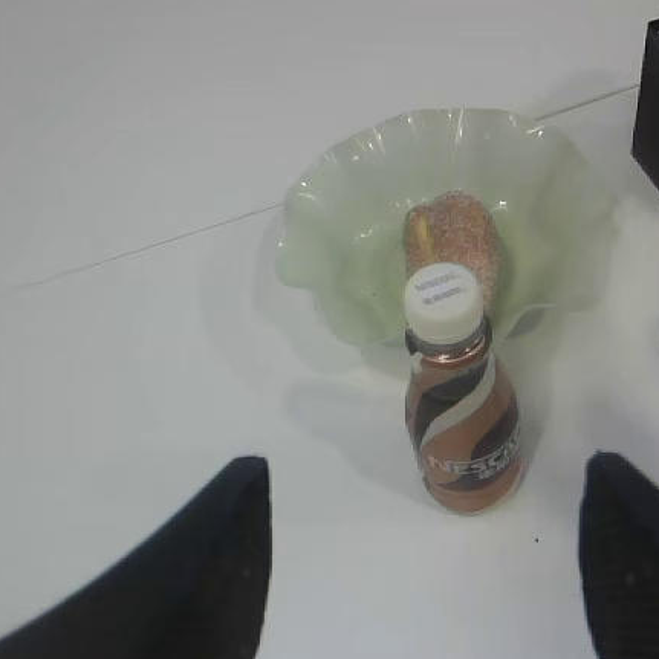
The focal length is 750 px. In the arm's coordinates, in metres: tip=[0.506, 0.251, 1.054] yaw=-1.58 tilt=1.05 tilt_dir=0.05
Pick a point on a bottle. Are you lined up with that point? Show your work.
Bottle: pixel (462, 404)
Spot straight below the gripper: below the picture
Offset right in the picture ≈ 0.001 m
Offset up in the picture ≈ 0.126 m
Picture right, in the arm's axes = (cos(yaw), sin(yaw)) = (cos(-1.58), sin(-1.58)) = (-0.009, -1.000)
Picture up, in the arm's axes = (-sin(yaw), cos(yaw)) = (1.000, -0.009)
Move = offset right · picture right + offset up · picture up = 0.001 · (-0.009, -1.000) + 0.126 · (1.000, -0.009) = (0.126, -0.002) m
Target = tip + move = (0.506, 0.251) + (0.126, -0.002) = (0.632, 0.249) m
Length of the move = √(0.126² + (-0.002)²) = 0.126 m
Lined up (within 0.02 m)? 0.126 ≥ 0.02, so no
